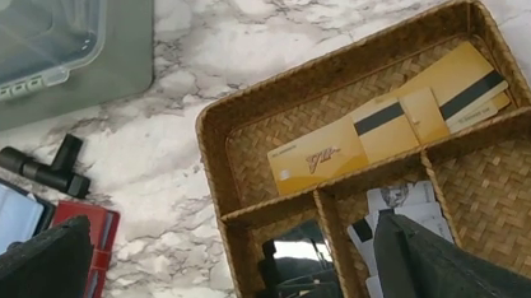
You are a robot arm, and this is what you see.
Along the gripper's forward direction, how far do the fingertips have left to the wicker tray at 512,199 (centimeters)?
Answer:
14.3
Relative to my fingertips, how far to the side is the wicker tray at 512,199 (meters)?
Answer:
right: 0.205
